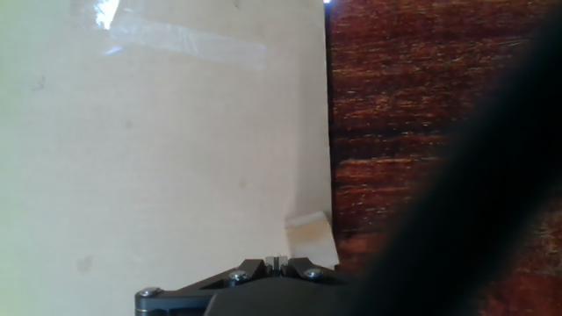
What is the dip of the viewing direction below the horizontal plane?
around 87°
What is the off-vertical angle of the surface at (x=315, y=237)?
around 54°
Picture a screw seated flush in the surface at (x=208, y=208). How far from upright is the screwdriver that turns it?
around 1°
